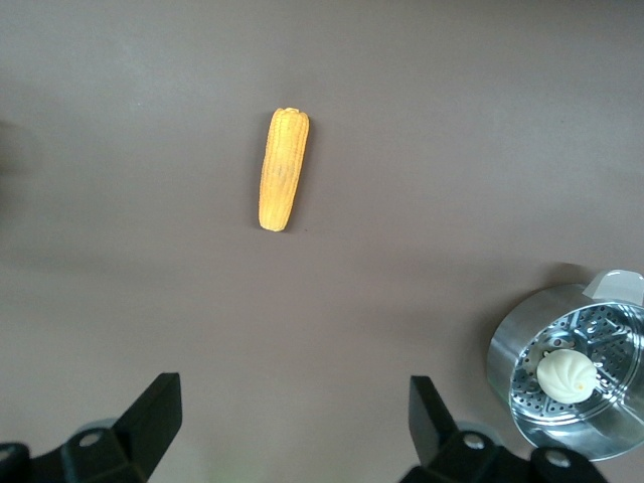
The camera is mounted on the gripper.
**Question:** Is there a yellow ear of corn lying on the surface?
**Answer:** Yes, there is.

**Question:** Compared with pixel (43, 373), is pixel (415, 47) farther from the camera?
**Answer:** no

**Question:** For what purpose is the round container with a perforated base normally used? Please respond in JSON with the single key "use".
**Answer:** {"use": "steaming or draining food"}

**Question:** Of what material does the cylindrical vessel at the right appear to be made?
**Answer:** Shiny metal

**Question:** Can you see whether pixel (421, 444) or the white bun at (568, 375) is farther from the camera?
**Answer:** the white bun at (568, 375)

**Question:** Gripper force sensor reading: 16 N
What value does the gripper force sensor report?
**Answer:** 16 N

